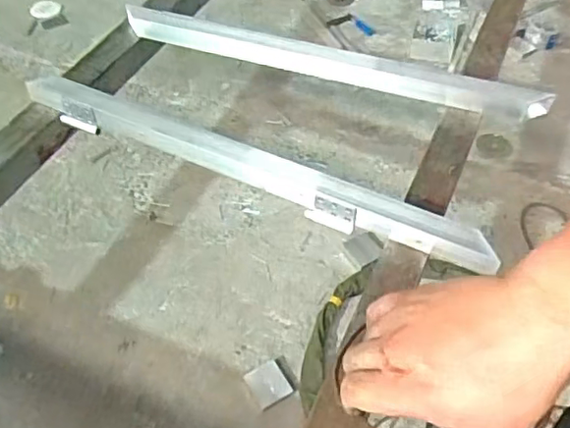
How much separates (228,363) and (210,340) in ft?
0.26

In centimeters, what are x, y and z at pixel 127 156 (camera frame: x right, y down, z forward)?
(-48.6, -17.7, 182.7)

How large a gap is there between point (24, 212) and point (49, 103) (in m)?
0.56

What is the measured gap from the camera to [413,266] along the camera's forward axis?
1039 millimetres

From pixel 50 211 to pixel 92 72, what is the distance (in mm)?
470

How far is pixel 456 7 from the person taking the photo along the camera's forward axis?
258.4cm

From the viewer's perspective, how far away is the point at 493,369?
0.991ft

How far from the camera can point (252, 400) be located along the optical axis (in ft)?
4.40

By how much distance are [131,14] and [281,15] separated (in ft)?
3.75

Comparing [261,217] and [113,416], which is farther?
[261,217]

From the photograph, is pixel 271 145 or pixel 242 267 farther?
pixel 271 145

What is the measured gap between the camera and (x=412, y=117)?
2034 mm

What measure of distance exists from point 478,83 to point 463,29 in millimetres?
1188

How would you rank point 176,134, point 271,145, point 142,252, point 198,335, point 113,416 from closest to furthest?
point 176,134 < point 113,416 < point 198,335 < point 142,252 < point 271,145

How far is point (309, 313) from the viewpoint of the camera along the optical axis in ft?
4.94

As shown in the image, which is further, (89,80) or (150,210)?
(150,210)

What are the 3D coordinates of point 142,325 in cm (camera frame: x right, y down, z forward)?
(-35.2, 27.7, 146.9)

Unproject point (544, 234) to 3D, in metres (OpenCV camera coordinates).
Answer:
(0.743, 0.058, 1.693)

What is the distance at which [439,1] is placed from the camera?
2.61 metres

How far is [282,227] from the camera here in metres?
1.65

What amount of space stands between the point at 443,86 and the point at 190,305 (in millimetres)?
808

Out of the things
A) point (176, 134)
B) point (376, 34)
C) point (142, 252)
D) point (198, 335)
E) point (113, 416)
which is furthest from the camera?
point (376, 34)

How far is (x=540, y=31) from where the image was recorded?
7.932ft
